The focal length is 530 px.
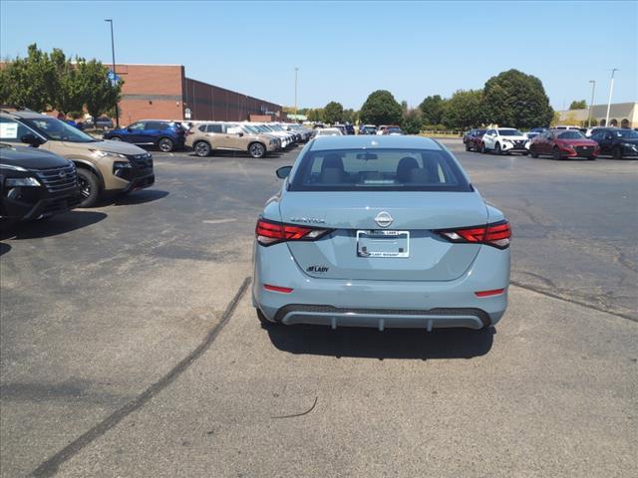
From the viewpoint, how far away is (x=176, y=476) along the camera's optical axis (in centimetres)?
268

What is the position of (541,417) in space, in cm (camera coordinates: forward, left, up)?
(322, -136, -110)

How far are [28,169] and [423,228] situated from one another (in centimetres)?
634

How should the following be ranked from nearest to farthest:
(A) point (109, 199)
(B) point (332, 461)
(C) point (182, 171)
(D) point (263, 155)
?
(B) point (332, 461) < (A) point (109, 199) < (C) point (182, 171) < (D) point (263, 155)

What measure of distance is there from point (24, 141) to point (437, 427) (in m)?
9.26

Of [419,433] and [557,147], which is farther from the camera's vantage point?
[557,147]

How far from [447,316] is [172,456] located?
1.90 metres

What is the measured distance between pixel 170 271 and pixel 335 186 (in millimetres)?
3079

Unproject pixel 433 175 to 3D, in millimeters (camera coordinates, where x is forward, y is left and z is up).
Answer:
(4289, -931, 517)

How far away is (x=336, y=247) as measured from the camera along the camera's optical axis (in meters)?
3.49

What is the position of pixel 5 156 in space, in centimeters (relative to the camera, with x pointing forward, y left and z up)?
(752, 448, 118)

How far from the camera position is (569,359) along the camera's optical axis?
4012mm

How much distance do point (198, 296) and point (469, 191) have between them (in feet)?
9.54

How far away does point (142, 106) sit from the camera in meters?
62.8

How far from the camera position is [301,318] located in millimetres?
3615

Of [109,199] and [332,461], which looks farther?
[109,199]

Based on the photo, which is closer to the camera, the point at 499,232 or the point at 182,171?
the point at 499,232

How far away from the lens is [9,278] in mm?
5848

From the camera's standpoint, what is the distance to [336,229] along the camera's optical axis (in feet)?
11.4

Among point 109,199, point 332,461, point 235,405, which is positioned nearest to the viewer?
point 332,461

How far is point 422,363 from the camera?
12.9 ft

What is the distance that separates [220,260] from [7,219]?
10.3 feet

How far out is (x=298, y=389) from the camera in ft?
11.6
